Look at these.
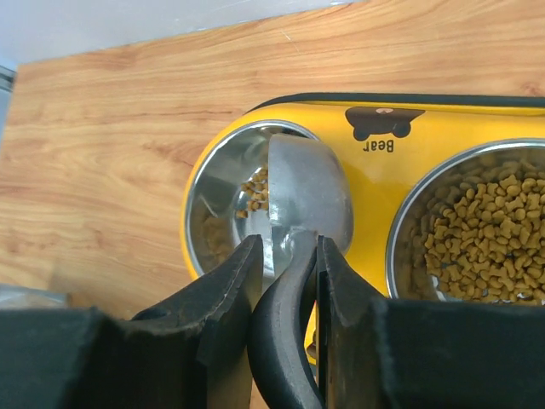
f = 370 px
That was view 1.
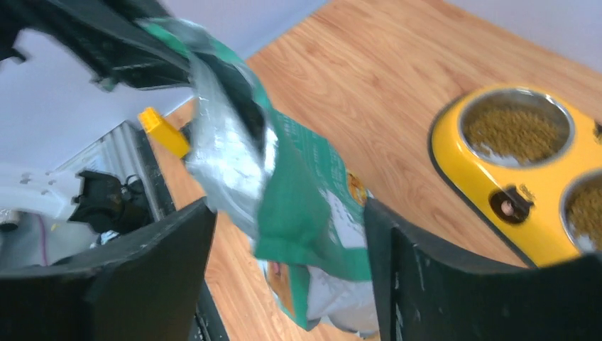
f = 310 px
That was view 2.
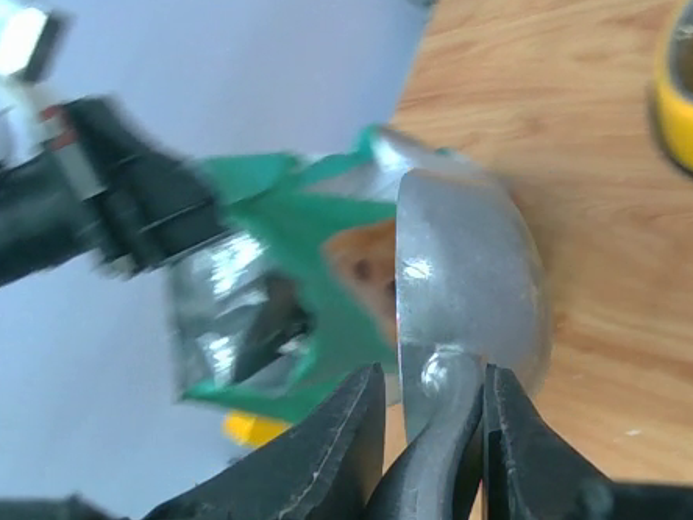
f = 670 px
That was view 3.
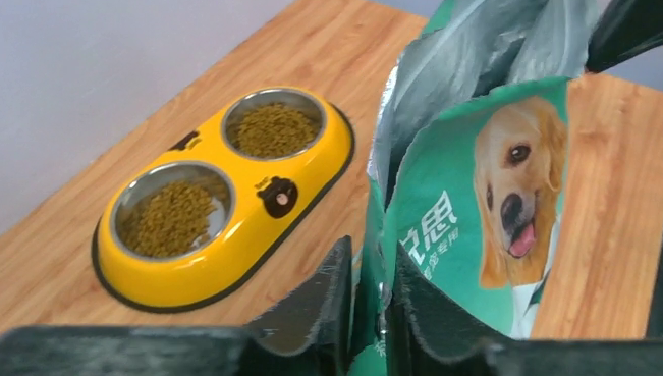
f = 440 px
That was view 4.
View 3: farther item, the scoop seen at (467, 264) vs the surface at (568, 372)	surface at (568, 372)
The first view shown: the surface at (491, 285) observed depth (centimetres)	20.8
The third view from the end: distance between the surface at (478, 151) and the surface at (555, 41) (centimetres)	24.7
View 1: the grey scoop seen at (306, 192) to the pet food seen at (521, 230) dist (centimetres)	12.8
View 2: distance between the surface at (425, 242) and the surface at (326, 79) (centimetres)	58.9
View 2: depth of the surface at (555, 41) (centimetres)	50.0
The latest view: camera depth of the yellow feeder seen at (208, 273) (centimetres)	48.3
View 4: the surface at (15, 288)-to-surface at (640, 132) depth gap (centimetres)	8.8
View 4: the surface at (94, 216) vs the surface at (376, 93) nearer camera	surface at (94, 216)
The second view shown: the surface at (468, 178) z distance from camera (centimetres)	43.0
